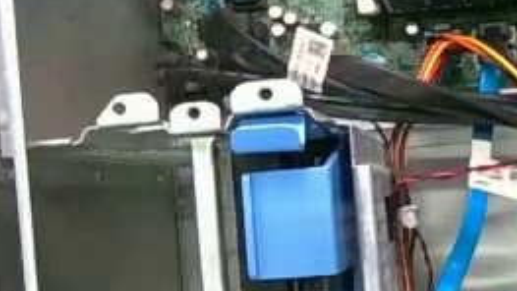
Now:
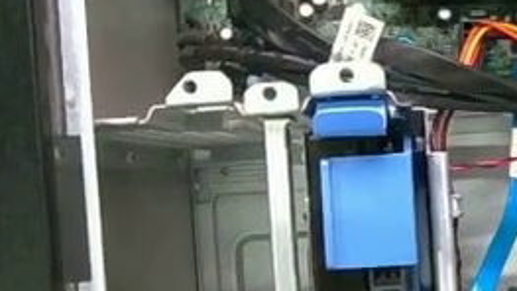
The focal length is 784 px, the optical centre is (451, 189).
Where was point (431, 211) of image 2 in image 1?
[357, 223]
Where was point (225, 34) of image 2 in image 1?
[200, 55]
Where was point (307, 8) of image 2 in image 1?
[279, 28]
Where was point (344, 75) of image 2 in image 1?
[264, 94]
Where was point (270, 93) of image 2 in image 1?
[194, 112]
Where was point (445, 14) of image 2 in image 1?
[412, 29]
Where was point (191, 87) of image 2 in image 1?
[120, 109]
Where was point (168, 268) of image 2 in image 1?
[145, 281]
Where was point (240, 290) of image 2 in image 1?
out of view
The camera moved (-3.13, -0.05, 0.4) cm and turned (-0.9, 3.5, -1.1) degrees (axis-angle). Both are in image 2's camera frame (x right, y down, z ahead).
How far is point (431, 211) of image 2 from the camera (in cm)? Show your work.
Same point in image 1: (357, 223)
Lens distortion: small
With the camera's turn undone = (357, 223) rotated by (0.9, -3.5, 1.1) degrees = (308, 209)
Disparity in x = 308 − 431 = -123 px
Pixels from centre = 308 − 451 = -143 px
Depth = (focal length × move right − pixels from centre × move ahead) ÷ disparity = (784 × (-3.13) − (-143) × 0.4) ÷ (-123) = (-2453.92 − (-57.2)) ÷ (-123) = -2396.72 ÷ (-123) = 19.5 cm
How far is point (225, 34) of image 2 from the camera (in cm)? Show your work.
Same point in image 1: (200, 55)
Lens distortion: small
With the camera's turn undone = (200, 55) rotated by (0.9, -3.5, 1.1) degrees = (148, 34)
Disparity in x = 148 − 225 = -77 px
Pixels from centre = 148 − 451 = -303 px
Depth = (focal length × move right − pixels from centre × move ahead) ÷ disparity = (784 × (-3.13) − (-303) × 0.4) ÷ (-77) = (-2453.92 − (-121.2)) ÷ (-77) = -2332.72 ÷ (-77) = 30.3 cm
